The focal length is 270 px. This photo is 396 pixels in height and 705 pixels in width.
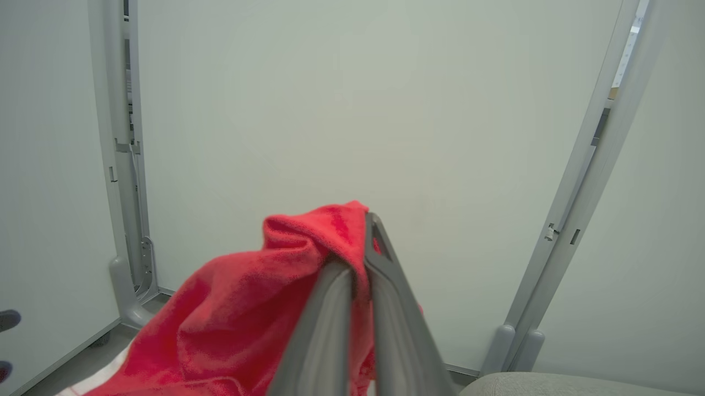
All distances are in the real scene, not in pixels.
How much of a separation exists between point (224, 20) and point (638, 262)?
38.59 inches

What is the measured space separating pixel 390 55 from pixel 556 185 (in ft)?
1.361

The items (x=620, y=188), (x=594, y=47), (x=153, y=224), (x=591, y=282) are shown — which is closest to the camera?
(x=594, y=47)

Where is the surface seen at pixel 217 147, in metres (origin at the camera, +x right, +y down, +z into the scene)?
(-0.318, -0.118, 0.632)

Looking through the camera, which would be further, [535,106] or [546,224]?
[546,224]

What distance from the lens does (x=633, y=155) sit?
48.5 centimetres

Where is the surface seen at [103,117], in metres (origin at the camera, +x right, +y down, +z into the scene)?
(-0.509, -0.164, 0.531)

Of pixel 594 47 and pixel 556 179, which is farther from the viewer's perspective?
pixel 556 179

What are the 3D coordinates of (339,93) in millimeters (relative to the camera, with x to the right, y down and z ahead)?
(-26, -210, 544)

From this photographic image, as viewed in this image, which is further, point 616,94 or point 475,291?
point 475,291

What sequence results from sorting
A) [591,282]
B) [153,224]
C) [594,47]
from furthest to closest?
[153,224] → [591,282] → [594,47]

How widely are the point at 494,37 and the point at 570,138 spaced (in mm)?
239

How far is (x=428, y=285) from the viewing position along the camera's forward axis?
634 millimetres

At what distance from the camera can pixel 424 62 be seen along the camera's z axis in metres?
0.498

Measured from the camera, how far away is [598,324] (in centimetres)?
58.2

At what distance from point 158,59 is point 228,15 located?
0.196 metres

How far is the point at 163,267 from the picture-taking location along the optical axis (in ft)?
2.505

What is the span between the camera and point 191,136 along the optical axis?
0.635 m

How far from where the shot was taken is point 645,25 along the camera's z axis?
1.349 feet

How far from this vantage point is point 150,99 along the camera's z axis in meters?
0.617

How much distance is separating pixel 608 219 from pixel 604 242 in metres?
0.051

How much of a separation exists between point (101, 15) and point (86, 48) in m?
0.072

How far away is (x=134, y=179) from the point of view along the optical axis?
2.202 feet
